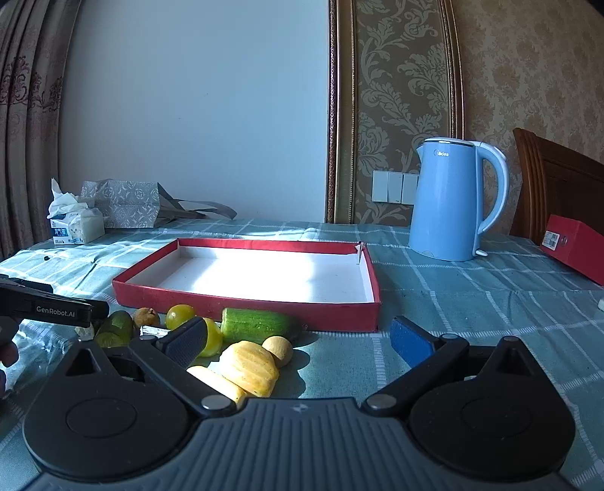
- Where in the image do you see the cucumber, and how far from the camera (in cm)?
- x=257, y=325, 20.6 cm
- Can you see a blue kettle?
- yes
